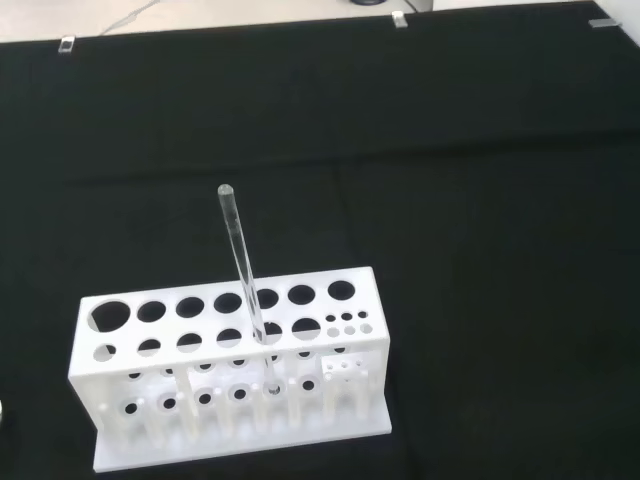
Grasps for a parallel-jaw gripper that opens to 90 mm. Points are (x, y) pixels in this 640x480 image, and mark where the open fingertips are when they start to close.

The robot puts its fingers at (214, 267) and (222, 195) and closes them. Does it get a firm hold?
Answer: Yes

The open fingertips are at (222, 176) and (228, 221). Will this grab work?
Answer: No

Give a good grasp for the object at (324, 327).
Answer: [[198, 207], [279, 235]]

